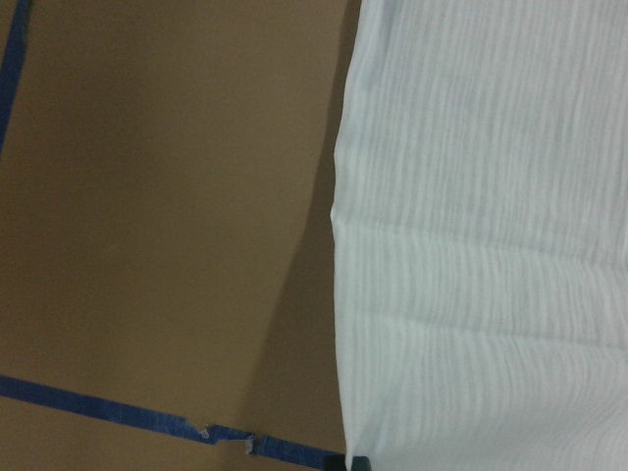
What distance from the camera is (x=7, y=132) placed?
21.2 cm

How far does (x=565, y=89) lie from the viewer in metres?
0.222

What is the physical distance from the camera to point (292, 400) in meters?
0.222

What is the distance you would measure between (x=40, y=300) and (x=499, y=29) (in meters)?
0.255

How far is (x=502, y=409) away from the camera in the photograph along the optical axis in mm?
208

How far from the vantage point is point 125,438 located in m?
0.219

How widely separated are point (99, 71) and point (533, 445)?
0.891ft

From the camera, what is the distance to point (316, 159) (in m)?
0.219

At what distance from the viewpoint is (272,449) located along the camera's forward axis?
0.222m

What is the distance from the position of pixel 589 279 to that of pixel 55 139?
266mm

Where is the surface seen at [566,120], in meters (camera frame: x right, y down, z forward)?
(0.123, -0.058, 0.223)

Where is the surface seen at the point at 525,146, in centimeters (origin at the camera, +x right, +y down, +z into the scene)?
(10.3, -4.5, 22.2)

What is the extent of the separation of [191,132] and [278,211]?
0.055m

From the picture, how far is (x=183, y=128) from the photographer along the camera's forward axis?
21.6 cm

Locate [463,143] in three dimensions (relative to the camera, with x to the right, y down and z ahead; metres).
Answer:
(0.072, -0.046, 0.221)

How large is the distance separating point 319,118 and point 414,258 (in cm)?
8.2

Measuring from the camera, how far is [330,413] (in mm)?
222

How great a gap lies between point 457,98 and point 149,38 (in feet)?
0.489
